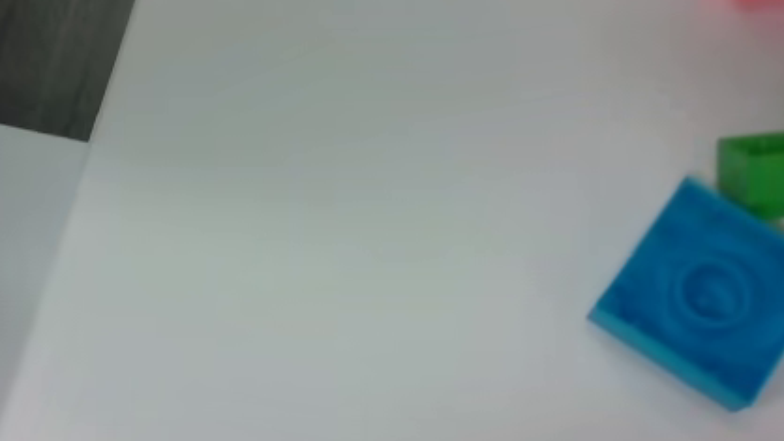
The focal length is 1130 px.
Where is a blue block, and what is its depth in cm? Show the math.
Position in the image: (715, 289)
Edges: (665, 367), (759, 220)
Size in the image = sqrt((759 - 665)**2 + (367 - 220)**2) = 174 px
Physical size ~ 3.3 cm
Depth = focal length * physical size / size in the image = 1130 * 3.3 / 174 = 21.4 cm
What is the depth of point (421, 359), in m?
0.225
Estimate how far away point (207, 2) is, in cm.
25.3
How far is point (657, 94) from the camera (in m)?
0.237
